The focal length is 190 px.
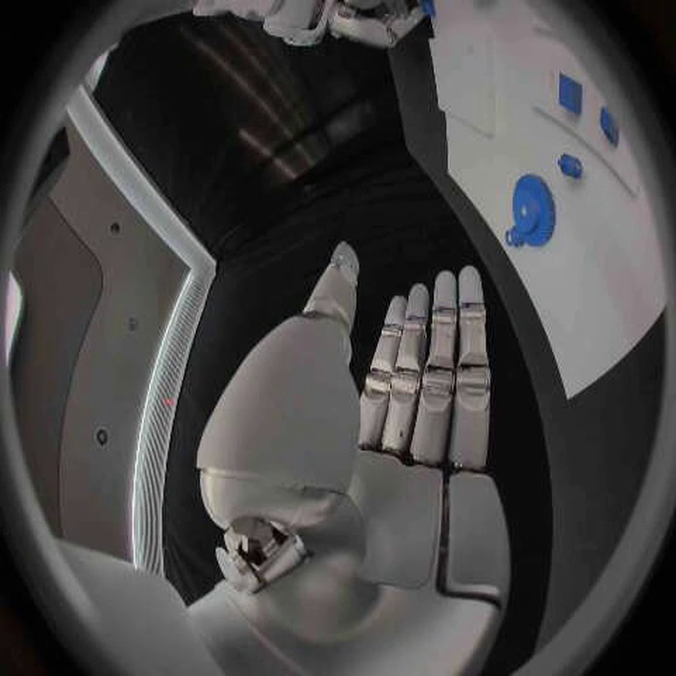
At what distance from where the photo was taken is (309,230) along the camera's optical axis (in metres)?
1.108

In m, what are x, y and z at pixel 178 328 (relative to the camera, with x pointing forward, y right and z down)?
(1.167, -1.254, -0.064)

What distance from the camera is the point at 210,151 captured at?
0.875 meters

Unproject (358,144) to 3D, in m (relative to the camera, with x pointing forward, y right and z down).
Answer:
(0.979, 0.113, -0.996)

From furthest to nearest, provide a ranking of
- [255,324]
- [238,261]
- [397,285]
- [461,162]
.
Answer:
[238,261] → [255,324] → [397,285] → [461,162]

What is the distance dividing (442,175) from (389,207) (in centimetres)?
65.1

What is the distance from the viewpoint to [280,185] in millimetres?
1157

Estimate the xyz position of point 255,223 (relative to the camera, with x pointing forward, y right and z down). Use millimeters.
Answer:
(1348, -685, -748)

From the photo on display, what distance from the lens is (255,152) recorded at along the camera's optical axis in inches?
37.68

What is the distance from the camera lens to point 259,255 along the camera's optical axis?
4.045 feet

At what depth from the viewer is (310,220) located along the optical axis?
3.753ft

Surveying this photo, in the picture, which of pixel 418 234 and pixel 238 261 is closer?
pixel 418 234

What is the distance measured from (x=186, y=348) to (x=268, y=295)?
33.09 inches

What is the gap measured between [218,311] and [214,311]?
6.7cm

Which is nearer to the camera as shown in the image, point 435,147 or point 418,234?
point 435,147

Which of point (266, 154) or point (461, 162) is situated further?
point (266, 154)

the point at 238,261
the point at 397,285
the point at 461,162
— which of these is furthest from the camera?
the point at 238,261

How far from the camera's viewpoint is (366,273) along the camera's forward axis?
0.826m

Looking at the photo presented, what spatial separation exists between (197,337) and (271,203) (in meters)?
0.984

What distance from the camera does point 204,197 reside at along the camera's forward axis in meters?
1.110

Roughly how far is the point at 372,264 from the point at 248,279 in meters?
0.843

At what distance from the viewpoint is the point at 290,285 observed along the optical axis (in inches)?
38.89

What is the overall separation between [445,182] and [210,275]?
1775 mm
